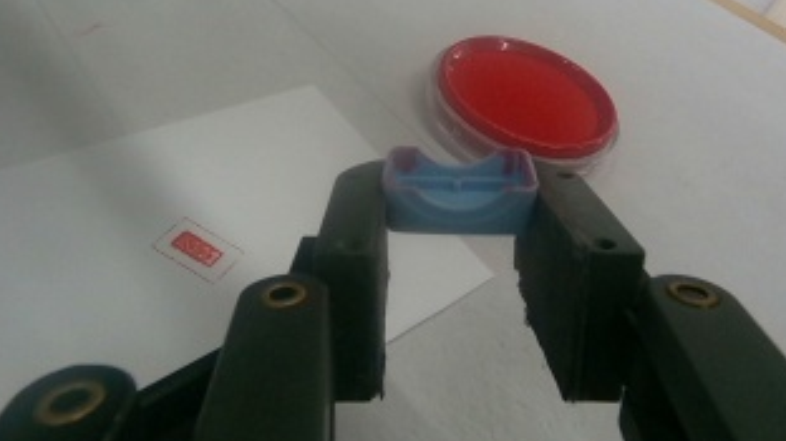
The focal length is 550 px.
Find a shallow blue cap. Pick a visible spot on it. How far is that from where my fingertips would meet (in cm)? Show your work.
Where the fingertips would meet: at (448, 207), depth ≈ 11.2 cm
Shallow blue cap: at (457, 187), depth ≈ 8.1 cm
Forward = object depth − fingertip depth = 8.1 − 11.2 = -3.1 cm
Right of the fingertips ≈ -0.1 cm
Down from the fingertips ≈ -0.5 cm
Straight-line distance = √(forward² + right² + down²) = √((-3.1)² + (-0.1)² + (-0.5)²) = 3.1 cm
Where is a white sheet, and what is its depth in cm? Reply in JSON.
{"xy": [61, 253], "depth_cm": 14.3}
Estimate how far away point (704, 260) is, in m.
0.20
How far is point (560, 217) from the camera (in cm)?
7.4
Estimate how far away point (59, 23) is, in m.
0.21
